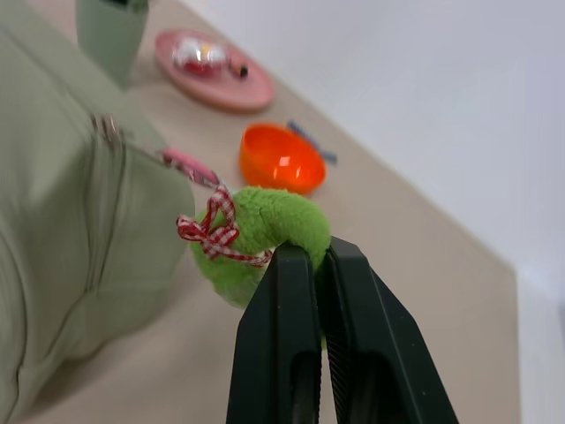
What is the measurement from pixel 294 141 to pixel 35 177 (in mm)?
361

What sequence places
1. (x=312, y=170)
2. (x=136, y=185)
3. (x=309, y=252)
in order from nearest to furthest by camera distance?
(x=309, y=252) < (x=136, y=185) < (x=312, y=170)

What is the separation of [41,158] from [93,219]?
35 mm

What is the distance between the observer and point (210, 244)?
108 mm

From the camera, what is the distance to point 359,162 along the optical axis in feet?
2.082

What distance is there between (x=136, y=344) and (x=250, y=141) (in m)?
0.270

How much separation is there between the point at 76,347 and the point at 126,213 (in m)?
0.093

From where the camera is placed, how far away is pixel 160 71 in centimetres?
51.5

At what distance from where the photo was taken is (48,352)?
0.554 feet

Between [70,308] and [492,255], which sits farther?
[492,255]

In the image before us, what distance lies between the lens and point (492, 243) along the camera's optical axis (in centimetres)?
64.0

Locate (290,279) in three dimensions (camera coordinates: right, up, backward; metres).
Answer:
(0.002, -0.014, -0.071)

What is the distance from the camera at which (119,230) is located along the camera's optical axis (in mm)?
172

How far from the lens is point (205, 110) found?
1.641 ft

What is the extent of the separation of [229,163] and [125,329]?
258mm

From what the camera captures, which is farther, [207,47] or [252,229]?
[207,47]

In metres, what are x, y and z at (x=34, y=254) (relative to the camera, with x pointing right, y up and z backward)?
(-0.095, -0.017, -0.135)

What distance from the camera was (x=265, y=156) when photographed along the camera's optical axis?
0.460 m

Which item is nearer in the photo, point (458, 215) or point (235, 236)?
point (235, 236)

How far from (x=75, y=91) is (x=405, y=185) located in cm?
61.3

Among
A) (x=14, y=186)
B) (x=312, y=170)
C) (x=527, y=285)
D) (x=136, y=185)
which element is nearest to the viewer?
(x=14, y=186)

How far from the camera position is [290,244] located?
0.086 meters

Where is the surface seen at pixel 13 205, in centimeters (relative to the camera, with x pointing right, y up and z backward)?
(-9.4, 0.2, -12.3)
